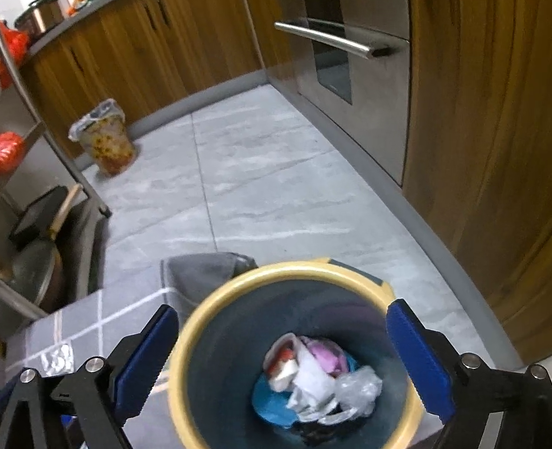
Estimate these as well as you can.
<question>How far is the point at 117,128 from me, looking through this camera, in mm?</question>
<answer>1005 millimetres</answer>
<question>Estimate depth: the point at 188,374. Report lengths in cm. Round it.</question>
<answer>26 centimetres</answer>
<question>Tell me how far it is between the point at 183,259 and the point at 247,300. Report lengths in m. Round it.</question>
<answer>0.15 metres</answer>
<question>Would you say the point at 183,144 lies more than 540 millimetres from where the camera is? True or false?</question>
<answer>true</answer>
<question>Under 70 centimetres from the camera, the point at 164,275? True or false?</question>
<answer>true</answer>
